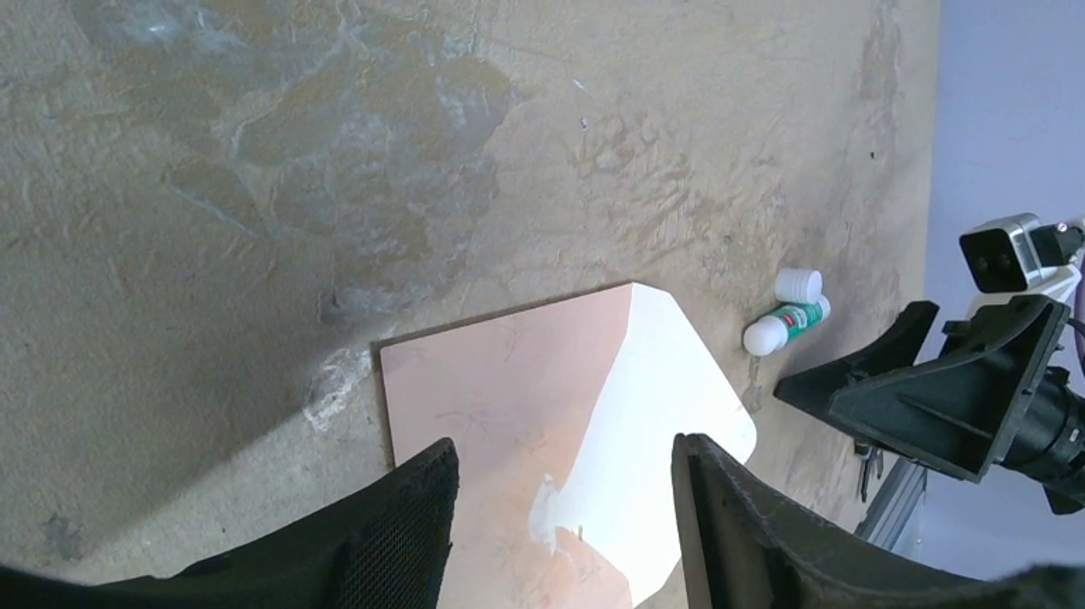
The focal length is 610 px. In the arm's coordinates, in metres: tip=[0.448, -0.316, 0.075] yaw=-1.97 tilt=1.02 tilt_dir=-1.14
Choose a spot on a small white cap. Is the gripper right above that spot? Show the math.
Small white cap: at (799, 282)
Spot straight below the gripper: (441, 401)
Offset right in the picture ≈ 0.227 m
Offset up in the picture ≈ 0.028 m
Picture right, in the arm's axes = (cos(yaw), sin(yaw)) = (cos(-1.97), sin(-1.97)) = (-0.389, -0.921)
Picture up, in the arm's axes = (-sin(yaw), cos(yaw)) = (0.921, -0.389)
Move = offset right · picture right + offset up · picture up = 0.227 · (-0.389, -0.921) + 0.028 · (0.921, -0.389) = (-0.063, -0.220) m
Goal = tip + move = (0.448, -0.316) + (-0.063, -0.220) = (0.385, -0.536) m
Distance to move = √((-0.063)² + (-0.220)²) = 0.229 m
Lined up (within 0.02 m)? 0.229 ≥ 0.02, so no
